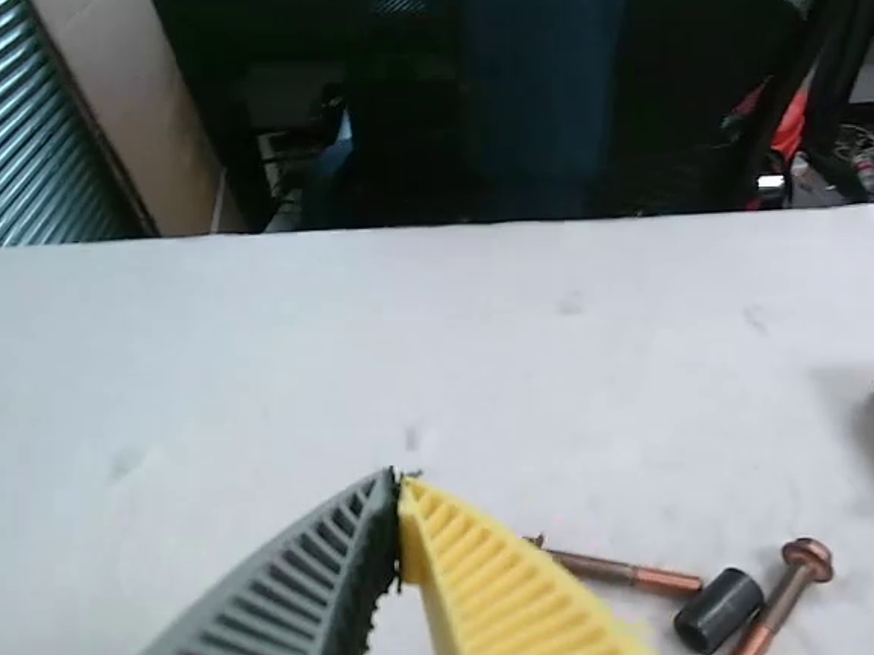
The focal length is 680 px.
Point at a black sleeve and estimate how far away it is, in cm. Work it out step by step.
Position in the image: (718, 610)
Edges: (684, 641), (753, 580)
Span in pixels = √((753 − 684)² + (641 − 580)²) = 92 px
Real span ≈ 3.5 cm
Depth = focal length × real span / span in pixels = 680 × 3.5 / 92 = 25.9 cm
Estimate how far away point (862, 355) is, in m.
0.343
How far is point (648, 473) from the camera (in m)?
0.304
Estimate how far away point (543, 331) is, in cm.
37.5
